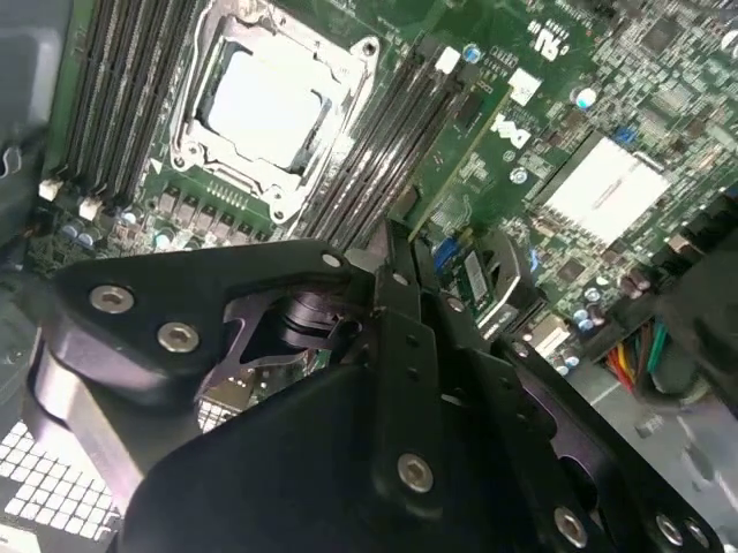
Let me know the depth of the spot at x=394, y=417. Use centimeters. 7.1 cm
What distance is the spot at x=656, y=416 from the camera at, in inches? 9.1 in
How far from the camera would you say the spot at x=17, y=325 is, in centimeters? 22.5 cm
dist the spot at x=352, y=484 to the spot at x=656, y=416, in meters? 0.229 m
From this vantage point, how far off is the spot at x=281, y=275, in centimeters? 10.0 cm
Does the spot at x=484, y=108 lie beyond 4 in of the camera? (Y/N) Y
